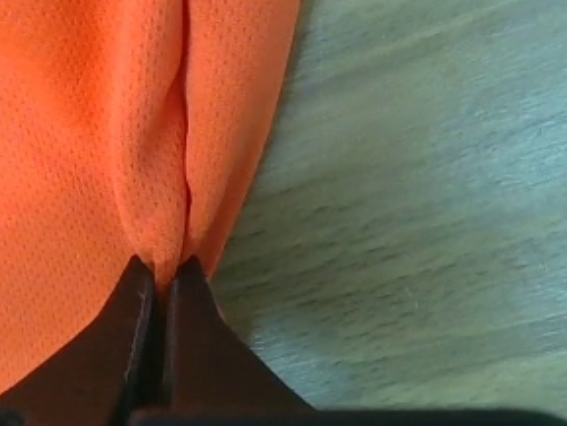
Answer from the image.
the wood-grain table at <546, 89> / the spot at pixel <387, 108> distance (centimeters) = 2.6
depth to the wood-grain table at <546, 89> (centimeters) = 13.2
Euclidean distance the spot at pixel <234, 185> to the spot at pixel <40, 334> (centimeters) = 5.4
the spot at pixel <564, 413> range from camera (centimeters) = 15.1
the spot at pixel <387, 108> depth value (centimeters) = 13.6
